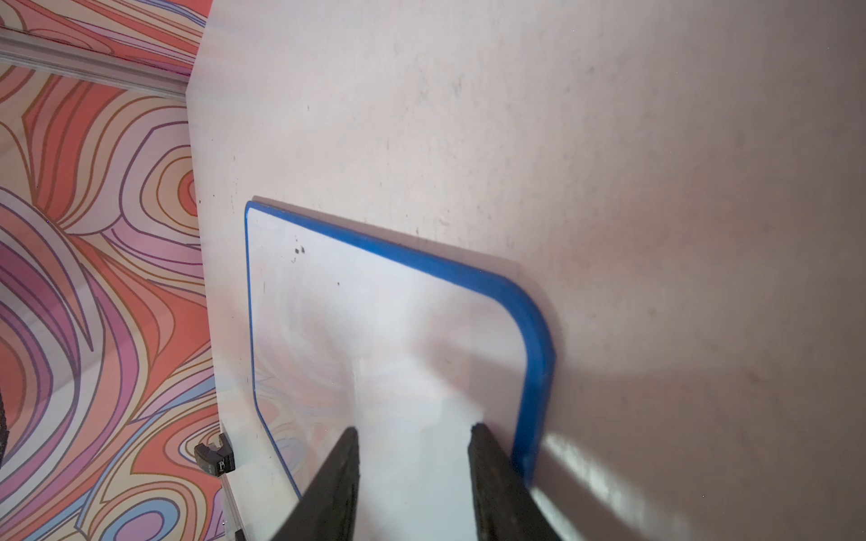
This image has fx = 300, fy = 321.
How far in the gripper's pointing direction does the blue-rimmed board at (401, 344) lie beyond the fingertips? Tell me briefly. 3.9 cm along the approach axis.
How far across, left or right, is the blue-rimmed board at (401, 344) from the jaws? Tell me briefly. Estimate: 0.8 cm left.
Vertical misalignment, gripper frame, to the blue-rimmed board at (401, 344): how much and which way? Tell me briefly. Should be 0.4 cm up.
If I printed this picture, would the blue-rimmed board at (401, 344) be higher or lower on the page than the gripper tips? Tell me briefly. In the picture, the blue-rimmed board at (401, 344) appears higher than the gripper tips.
